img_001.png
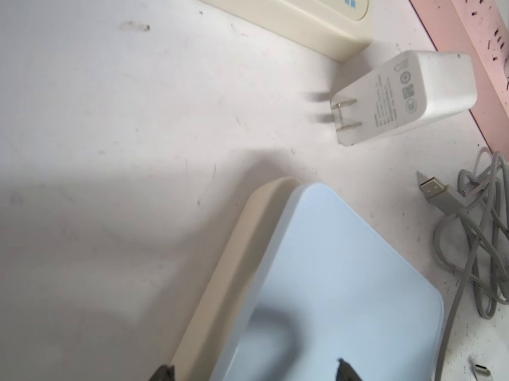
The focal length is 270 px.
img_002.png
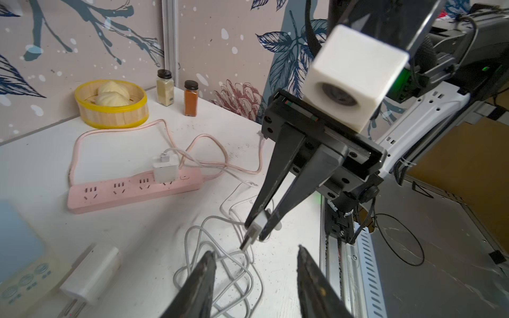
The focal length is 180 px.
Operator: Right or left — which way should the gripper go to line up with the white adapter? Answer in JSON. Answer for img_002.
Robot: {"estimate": "left"}
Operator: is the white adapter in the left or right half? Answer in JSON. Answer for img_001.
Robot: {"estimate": "right"}
